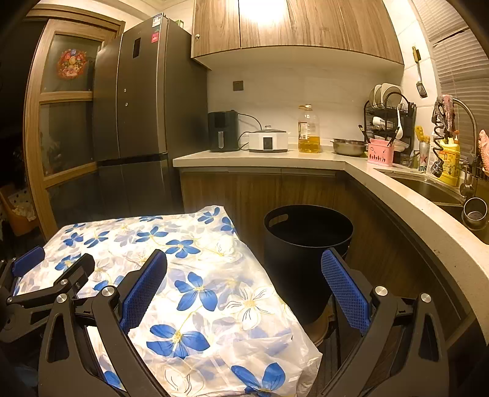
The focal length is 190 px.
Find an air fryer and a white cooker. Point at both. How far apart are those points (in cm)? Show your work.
Air fryer: at (223, 131), depth ≈ 125.1 cm
White cooker: at (268, 141), depth ≈ 115.2 cm
Offset in the image plane ≈ 31.4 cm
Depth offset = 125.1 - 115.2 = 9.9 cm
Straight-line distance = √(offset in the image plane² + depth offset²) = √(31.4² + 9.9²) = 32.9 cm
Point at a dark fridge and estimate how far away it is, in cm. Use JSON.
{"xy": [144, 107], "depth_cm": 87.8}
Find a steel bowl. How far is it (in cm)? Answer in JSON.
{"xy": [348, 147], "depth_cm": 110.4}
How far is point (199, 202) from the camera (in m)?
1.151
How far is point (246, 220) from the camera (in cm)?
111.4
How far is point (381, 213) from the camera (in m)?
0.482
